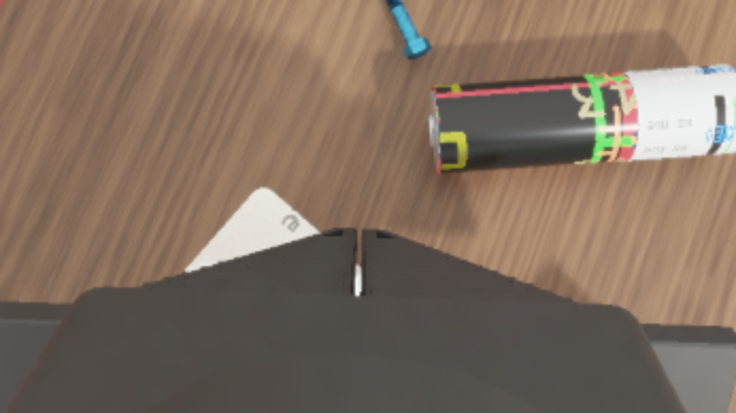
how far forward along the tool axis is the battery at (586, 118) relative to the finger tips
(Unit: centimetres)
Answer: 1.5cm
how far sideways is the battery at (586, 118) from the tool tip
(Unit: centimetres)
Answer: Right: 5.1cm
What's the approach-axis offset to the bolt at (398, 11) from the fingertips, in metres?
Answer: 0.045m
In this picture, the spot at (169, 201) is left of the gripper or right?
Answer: Left
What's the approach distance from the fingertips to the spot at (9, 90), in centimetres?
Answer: 4.0cm
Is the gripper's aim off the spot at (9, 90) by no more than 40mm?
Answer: No
